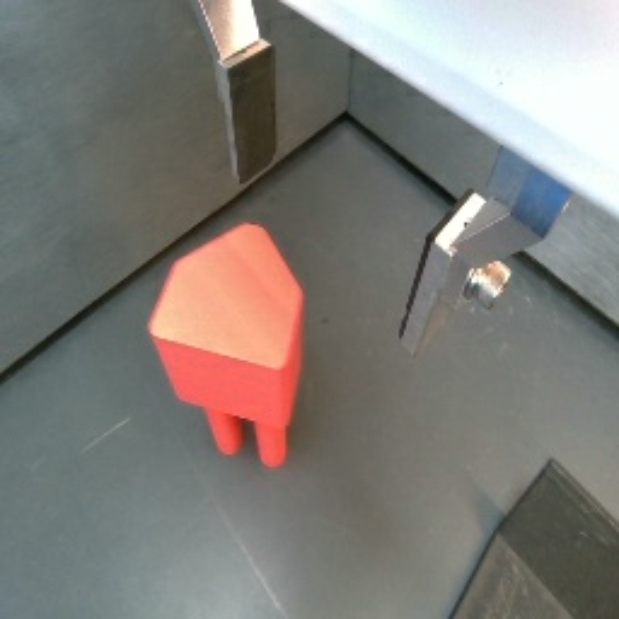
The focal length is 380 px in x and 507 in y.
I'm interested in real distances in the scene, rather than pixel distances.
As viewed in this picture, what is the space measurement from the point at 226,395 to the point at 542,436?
194 millimetres

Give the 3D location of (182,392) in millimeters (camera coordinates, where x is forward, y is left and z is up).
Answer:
(161, 51, -26)

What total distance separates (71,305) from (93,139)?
84 millimetres

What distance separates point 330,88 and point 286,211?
0.353 ft

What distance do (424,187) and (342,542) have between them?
0.23 metres

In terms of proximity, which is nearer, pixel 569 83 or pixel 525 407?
pixel 569 83

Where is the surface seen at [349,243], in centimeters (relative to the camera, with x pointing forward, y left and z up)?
(29.4, -3.7, 4.0)

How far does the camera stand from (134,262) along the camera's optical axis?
270mm

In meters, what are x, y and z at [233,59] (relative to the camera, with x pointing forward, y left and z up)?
(0.130, 0.024, 0.066)

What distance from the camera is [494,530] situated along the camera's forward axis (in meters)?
0.20

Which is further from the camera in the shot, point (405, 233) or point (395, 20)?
point (405, 233)

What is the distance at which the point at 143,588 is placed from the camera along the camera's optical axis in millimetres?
188

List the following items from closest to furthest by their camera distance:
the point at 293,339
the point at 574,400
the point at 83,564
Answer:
the point at 293,339 < the point at 83,564 < the point at 574,400

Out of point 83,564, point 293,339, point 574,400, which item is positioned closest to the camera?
point 293,339

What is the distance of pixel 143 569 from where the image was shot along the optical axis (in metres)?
0.19

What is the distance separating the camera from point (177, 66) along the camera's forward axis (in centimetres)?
27.4

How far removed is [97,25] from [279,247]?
163mm

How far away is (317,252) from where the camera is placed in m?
0.29

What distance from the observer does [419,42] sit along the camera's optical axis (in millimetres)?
74

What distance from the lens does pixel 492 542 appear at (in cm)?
19.5

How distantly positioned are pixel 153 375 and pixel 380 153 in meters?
0.24

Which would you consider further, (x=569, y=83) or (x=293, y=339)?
(x=293, y=339)

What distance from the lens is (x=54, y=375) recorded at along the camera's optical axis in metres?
0.24
